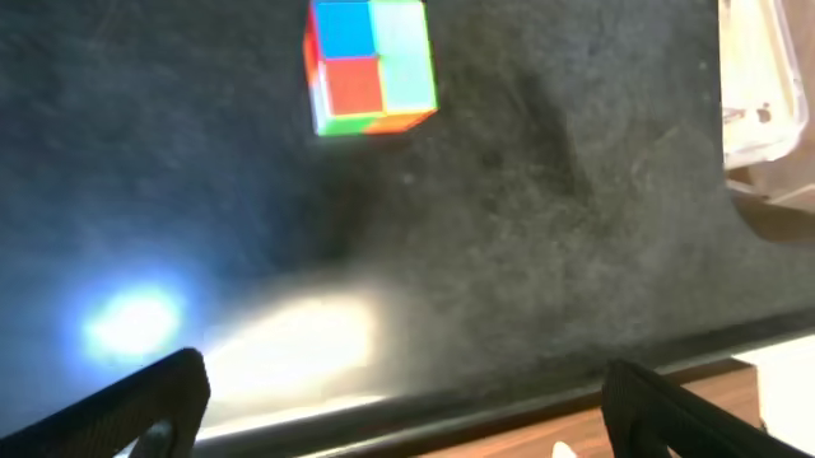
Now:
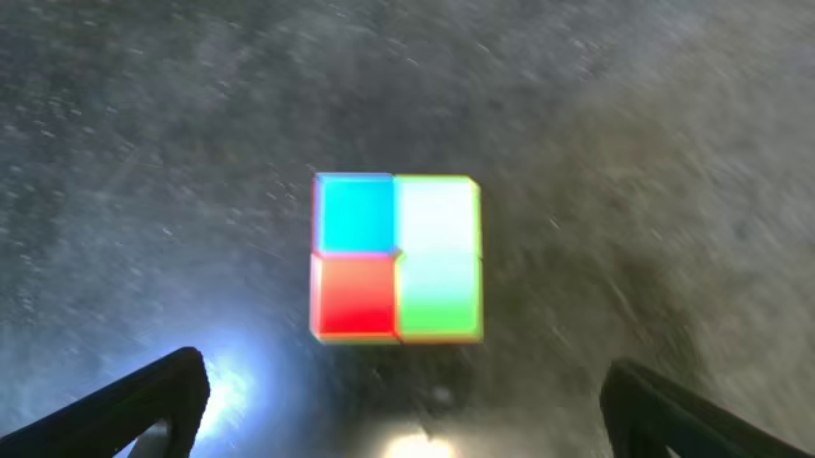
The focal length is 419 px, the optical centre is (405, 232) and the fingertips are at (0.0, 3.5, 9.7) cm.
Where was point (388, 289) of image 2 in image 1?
[375, 82]
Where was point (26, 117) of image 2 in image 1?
out of view
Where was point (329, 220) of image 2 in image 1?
[326, 34]
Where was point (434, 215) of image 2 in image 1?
[399, 27]
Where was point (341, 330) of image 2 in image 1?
[347, 112]
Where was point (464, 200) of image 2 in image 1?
[417, 15]
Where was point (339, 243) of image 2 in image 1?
[336, 51]
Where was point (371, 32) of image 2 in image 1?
out of view
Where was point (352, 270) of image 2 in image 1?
[348, 69]
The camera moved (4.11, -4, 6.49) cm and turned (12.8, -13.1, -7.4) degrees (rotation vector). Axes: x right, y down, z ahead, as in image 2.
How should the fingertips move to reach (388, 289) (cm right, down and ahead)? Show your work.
Match in image 1: (375, 82)
Lens distortion: small
Corrected for the turn = (375, 82) rotated by (-12.8, 13.1, 7.4) degrees = (484, 184)
Disparity in y = 184 − 289 = -105 px
Pixels from centre = 184 − 232 = -48 px
Depth = (focal length × move down − pixels from centre × move ahead) ÷ disparity = (419 × (-4) − (-48) × 6.49) ÷ (-105) = (-1676 − (-311.52)) ÷ (-105) = -1364.48 ÷ (-105) = 13.0 cm
Right of the camera = (x − centre x) × depth ÷ focal length = (388 − 405) × 13.0 ÷ 419 = -0.5 cm
Down from the camera = (y − centre y) × depth ÷ focal length = (289 − 232) × 13.0 ÷ 419 = 1.8 cm
From the fingertips = (right, down, depth) − fingertips = (-0.5, 1.8, 13.0) − (0.0, 3.5, 9.7) = (-0.5, -1.7, 3.3) cm
If I closed now, would that point be between the fingertips? no
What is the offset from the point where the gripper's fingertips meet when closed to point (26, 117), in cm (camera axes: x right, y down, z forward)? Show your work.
Match in image 1: out of view, so can't triangulate
Estimated depth ≈ 17.7 cm
Right of the camera ≈ -16.2 cm
Down from the camera ≈ -4.9 cm
From the fingertips = (right, down, depth) − fingertips = (-16.2, -4.9, 17.7) − (0.0, 3.5, 9.7) = (-16.2, -8.4, 8.0) cm
If I closed now, would that point be between the fingertips? no
